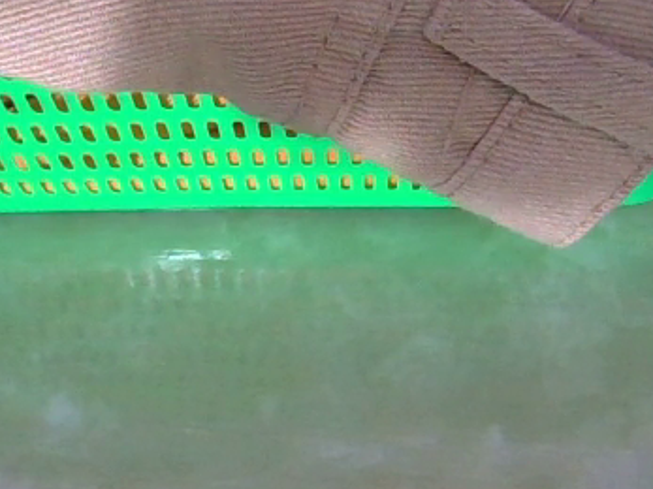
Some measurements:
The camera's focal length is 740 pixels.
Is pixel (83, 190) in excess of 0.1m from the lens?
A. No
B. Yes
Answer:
B.
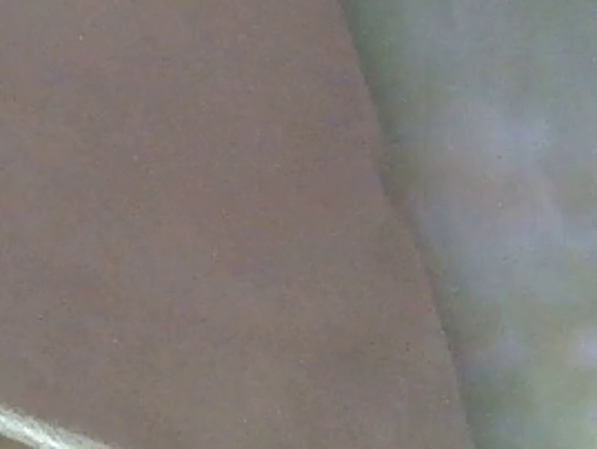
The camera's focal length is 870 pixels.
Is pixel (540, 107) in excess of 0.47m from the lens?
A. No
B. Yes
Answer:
A.
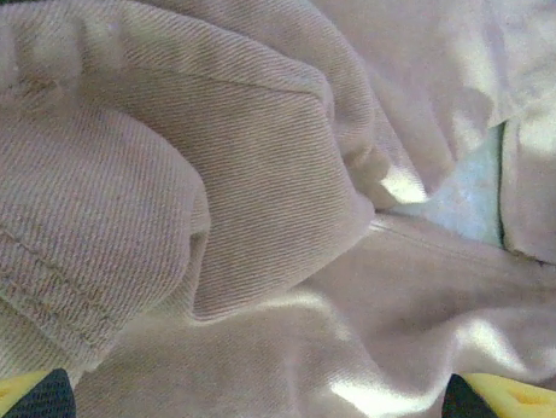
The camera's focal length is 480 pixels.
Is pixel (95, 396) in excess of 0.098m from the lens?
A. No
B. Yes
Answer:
B.
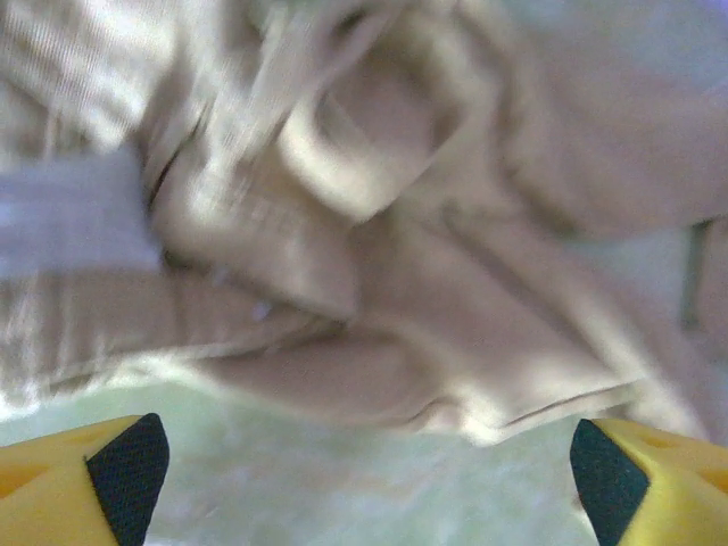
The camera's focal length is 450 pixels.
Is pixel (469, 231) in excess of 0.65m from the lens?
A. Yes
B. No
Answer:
B.
